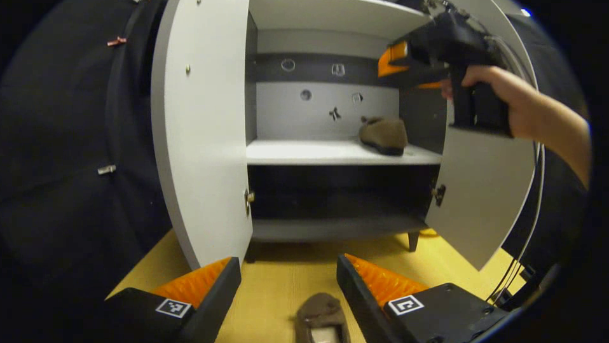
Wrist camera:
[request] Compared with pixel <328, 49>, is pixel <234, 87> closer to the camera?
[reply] Yes
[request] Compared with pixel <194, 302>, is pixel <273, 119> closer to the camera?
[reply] No
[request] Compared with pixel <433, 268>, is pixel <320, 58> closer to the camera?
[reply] No
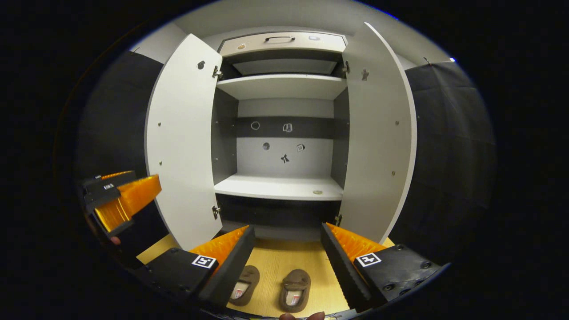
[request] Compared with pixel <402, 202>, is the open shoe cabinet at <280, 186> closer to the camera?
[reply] No
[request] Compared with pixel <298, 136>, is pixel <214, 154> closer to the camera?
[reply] Yes
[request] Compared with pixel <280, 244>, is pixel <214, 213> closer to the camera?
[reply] Yes
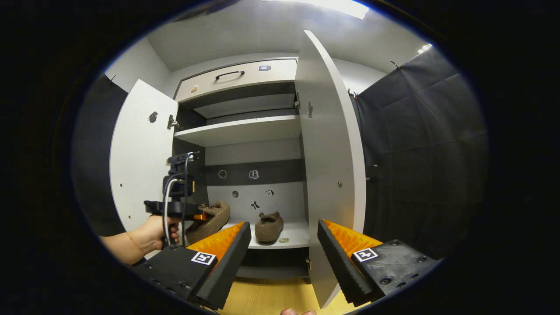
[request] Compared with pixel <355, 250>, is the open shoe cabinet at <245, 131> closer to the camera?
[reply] No
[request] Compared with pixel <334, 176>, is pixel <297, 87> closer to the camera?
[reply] No
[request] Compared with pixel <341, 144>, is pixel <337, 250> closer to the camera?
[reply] Yes
